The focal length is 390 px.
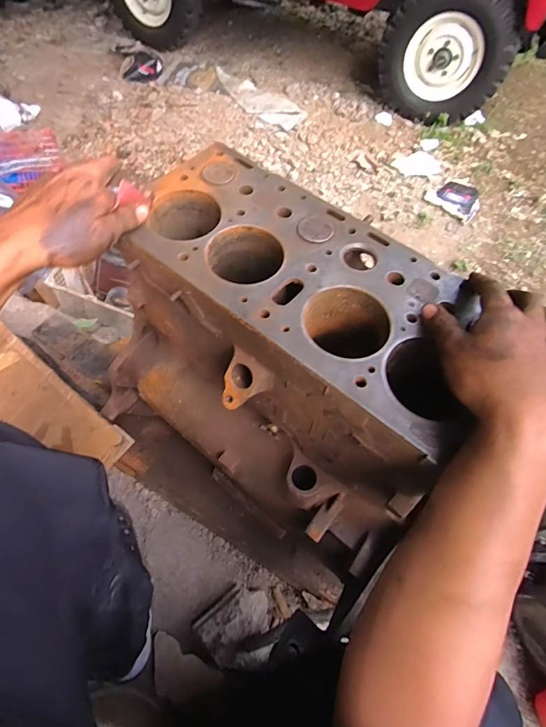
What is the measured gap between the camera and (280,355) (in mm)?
359

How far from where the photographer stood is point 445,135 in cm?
229.5

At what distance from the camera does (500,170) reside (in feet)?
7.026

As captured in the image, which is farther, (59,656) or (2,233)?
(59,656)

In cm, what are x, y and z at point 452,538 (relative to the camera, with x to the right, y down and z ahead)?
(11.9, 11.6, 26.7)

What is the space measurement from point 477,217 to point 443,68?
905 millimetres

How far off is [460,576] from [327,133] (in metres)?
2.592

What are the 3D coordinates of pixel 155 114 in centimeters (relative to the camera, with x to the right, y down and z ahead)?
(-72.2, -153.0, 237.4)

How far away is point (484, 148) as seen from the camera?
2249mm

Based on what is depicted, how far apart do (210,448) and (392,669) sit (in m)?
0.390

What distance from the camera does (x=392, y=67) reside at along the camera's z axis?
7.237 feet

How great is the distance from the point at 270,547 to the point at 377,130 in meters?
2.468

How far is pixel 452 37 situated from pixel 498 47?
9.21 inches

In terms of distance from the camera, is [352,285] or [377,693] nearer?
[377,693]

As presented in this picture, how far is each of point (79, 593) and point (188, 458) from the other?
0.335 metres

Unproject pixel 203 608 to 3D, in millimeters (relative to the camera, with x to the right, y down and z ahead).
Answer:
(-117, 409, 666)

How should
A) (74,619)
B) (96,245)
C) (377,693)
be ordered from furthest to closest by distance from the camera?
1. (74,619)
2. (96,245)
3. (377,693)

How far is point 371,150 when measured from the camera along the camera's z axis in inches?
89.08

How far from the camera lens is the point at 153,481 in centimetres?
74.7

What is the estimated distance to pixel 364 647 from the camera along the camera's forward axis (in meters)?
0.287

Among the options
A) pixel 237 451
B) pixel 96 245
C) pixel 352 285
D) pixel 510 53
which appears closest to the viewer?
pixel 96 245

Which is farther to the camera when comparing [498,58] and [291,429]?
[498,58]

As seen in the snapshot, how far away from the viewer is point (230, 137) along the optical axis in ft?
7.604
